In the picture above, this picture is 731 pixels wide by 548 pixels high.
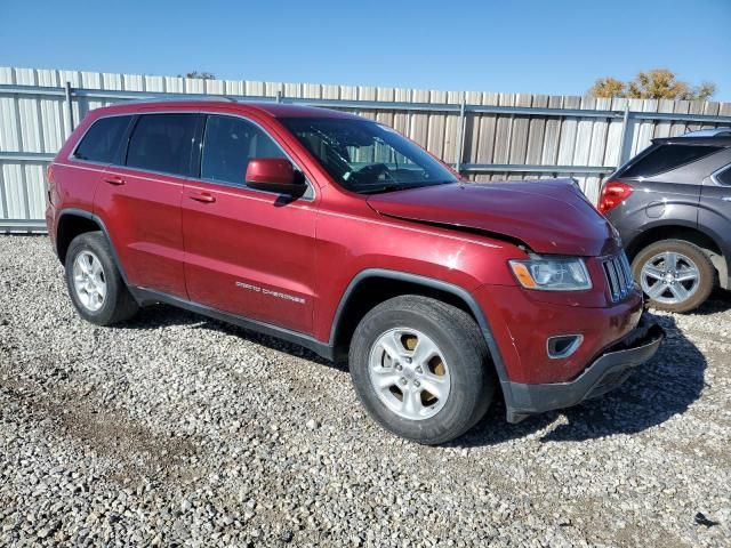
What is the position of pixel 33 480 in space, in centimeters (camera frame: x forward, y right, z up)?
(281, -160, -100)

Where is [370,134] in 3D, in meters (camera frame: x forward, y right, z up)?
(4.23, 0.04, 1.02)

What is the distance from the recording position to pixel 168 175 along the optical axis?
418 centimetres

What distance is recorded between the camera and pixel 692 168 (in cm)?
562

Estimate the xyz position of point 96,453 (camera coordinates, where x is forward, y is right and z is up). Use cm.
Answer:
(307, -142, -95)

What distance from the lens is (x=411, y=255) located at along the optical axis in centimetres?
302

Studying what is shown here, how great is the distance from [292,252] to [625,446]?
7.35 ft

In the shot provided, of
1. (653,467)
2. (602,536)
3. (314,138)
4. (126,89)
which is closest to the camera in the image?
(602,536)

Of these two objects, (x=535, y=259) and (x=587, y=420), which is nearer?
(x=535, y=259)

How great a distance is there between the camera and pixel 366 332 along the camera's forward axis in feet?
10.8

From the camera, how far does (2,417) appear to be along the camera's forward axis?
3404mm

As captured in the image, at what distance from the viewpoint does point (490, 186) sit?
12.1 feet

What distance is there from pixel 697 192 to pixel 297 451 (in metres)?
4.62

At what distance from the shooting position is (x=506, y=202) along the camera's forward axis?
3219 mm

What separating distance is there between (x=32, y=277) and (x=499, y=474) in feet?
19.1

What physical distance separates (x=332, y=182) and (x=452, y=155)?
6941mm

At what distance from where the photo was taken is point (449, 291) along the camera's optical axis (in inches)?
116

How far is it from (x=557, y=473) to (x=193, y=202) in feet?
9.23

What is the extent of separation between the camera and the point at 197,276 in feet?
13.2

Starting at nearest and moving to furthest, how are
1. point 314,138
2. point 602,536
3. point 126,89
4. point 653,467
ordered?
point 602,536
point 653,467
point 314,138
point 126,89

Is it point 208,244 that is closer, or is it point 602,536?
point 602,536

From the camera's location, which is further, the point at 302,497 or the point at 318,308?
the point at 318,308

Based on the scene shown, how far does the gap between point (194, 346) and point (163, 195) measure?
4.05 ft
